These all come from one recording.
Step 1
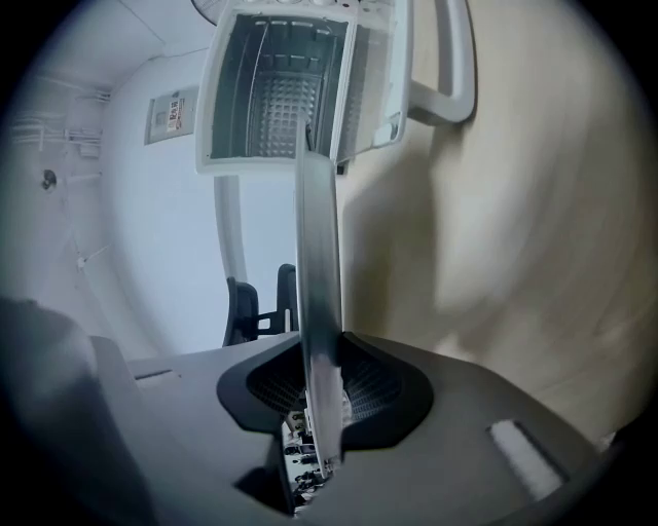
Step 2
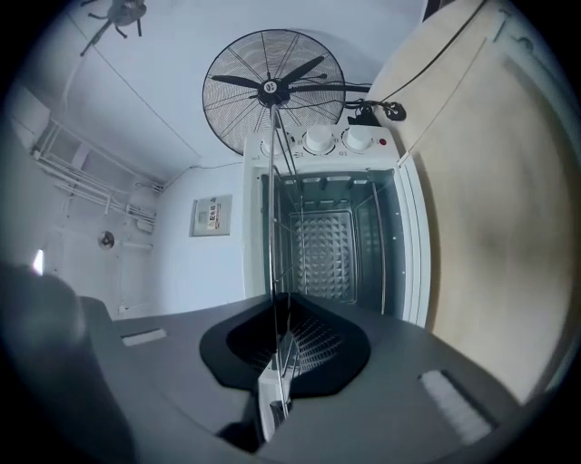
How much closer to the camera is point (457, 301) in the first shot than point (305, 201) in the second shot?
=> 25.8 centimetres
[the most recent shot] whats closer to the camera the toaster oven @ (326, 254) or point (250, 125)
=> the toaster oven @ (326, 254)
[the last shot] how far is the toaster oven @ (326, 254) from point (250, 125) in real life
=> 75.2 centimetres
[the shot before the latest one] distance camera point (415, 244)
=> 12.1 centimetres
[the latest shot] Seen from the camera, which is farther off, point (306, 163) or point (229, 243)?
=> point (229, 243)
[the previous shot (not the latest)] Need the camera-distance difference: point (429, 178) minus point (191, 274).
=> -109.2 centimetres
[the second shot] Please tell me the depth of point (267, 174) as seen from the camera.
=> 20.0 centimetres
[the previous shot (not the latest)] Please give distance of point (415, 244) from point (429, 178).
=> 5.4 centimetres
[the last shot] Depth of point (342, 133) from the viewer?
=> 17.9 centimetres
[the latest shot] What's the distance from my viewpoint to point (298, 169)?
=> 19.5 centimetres
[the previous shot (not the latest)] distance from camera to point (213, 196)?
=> 99.2 centimetres
